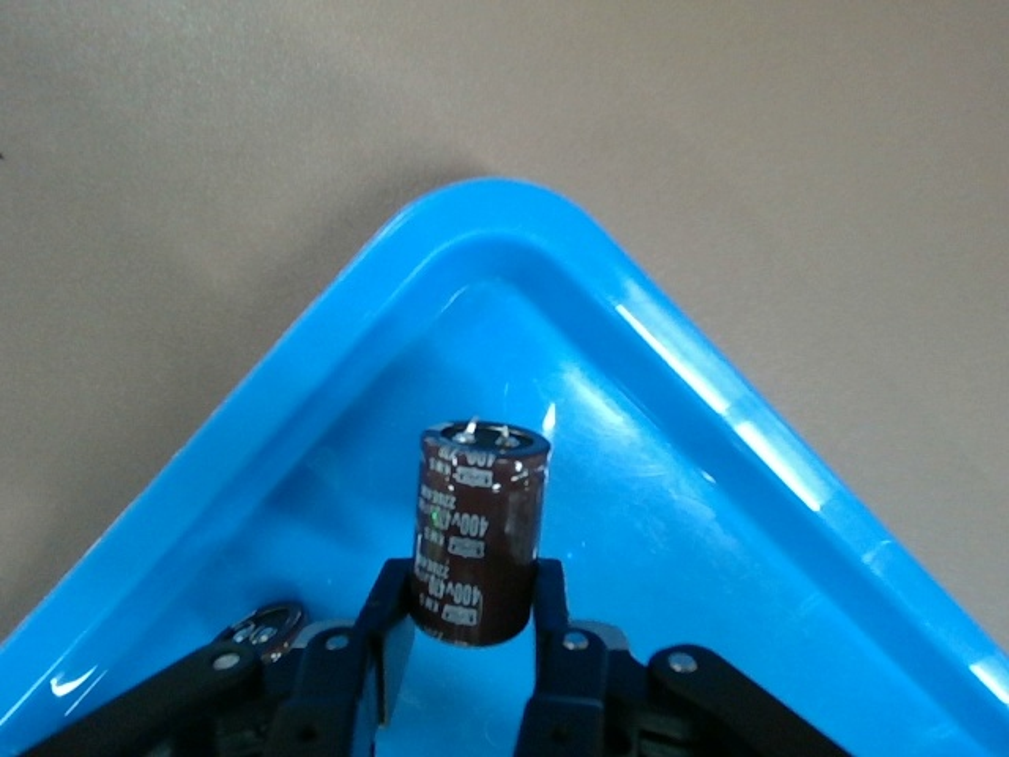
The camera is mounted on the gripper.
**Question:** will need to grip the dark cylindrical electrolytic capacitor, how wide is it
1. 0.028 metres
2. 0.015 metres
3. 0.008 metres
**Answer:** 1

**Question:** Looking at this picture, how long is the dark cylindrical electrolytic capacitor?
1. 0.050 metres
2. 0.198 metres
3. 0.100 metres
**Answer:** 1

